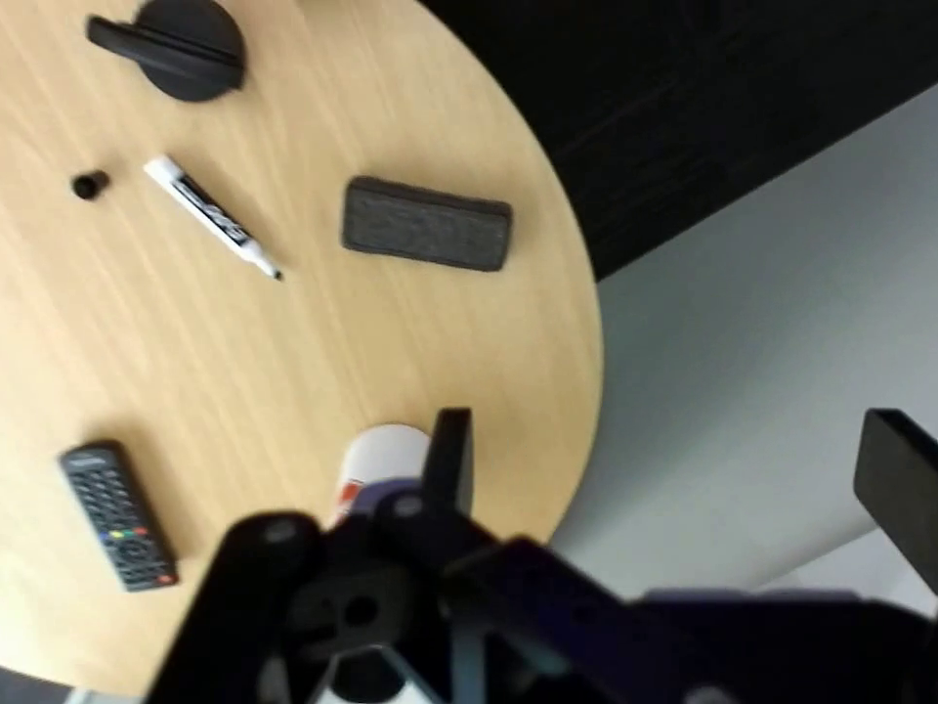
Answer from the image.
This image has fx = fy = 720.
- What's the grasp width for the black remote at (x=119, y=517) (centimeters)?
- Looks like 5.1cm.
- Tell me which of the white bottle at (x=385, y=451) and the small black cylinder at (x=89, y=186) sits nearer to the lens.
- The nearer one is the small black cylinder.
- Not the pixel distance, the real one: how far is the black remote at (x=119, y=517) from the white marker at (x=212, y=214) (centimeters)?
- It's about 30.0cm.
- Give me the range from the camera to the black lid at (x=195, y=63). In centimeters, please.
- Its depth is about 44.6cm.
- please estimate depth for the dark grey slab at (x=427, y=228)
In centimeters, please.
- Roughly 53.8cm from the viewpoint.
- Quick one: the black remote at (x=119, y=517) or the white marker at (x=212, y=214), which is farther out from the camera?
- My answer is the black remote.
